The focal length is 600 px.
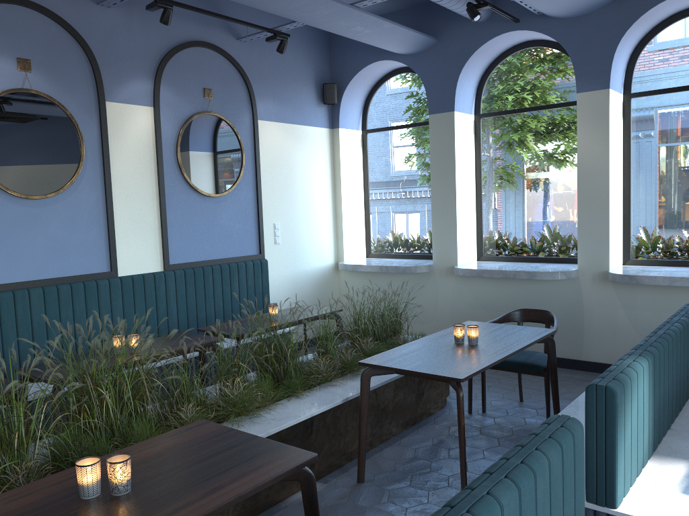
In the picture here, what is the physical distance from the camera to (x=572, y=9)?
5.36m

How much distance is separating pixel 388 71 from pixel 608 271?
3.67 meters

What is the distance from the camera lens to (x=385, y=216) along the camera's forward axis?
7760 mm

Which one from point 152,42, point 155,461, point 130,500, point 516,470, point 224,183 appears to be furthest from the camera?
point 224,183

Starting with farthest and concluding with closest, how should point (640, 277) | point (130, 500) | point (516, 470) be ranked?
point (640, 277) → point (130, 500) → point (516, 470)

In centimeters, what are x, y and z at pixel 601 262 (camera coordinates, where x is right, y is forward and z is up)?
(244, 566, -4)

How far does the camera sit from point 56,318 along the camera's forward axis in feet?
15.7

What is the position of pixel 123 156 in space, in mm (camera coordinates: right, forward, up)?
(-1966, 5306, 901)

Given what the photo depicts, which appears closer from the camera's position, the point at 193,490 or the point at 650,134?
the point at 193,490

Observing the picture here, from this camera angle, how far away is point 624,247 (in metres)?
5.96

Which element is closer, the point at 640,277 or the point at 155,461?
the point at 155,461

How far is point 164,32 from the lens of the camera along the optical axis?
561cm

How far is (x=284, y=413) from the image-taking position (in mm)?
3561

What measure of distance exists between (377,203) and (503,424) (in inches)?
155

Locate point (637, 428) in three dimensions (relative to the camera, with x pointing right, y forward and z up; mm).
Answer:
(1275, 2596, -742)

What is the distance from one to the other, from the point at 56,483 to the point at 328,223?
18.4 feet

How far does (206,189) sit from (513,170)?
131 inches

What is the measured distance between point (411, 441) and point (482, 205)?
11.3 feet

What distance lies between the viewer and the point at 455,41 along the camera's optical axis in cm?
639

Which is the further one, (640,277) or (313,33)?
(313,33)

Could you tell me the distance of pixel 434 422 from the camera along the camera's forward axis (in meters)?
4.62

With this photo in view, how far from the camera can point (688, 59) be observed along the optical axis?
549 centimetres

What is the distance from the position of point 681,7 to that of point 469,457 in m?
4.45
